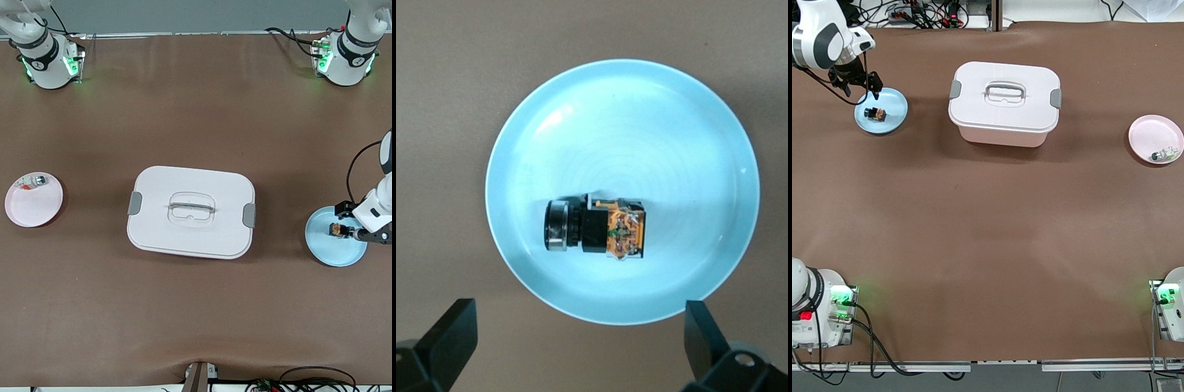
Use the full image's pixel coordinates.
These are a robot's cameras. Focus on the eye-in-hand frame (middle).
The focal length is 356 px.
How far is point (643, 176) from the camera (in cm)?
25.4
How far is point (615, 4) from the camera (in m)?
0.235
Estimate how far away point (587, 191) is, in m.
0.258
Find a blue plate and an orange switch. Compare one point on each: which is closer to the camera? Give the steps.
Blue plate: pixel (528, 183), depth ≈ 25.6 cm
Orange switch: pixel (598, 228), depth ≈ 23.2 cm
Compare the depths: 23.2 < 25.6
Closer to the camera: orange switch
